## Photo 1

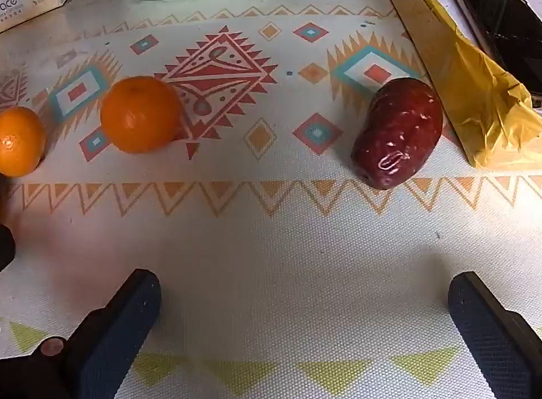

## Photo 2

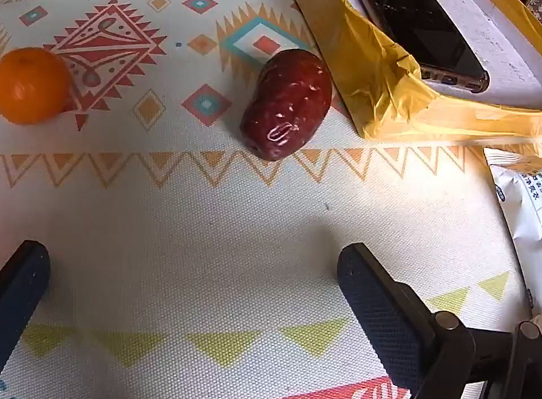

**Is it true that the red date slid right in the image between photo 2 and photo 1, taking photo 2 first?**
Yes

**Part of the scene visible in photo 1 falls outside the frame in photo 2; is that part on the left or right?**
Left

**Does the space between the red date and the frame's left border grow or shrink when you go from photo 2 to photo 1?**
Grow

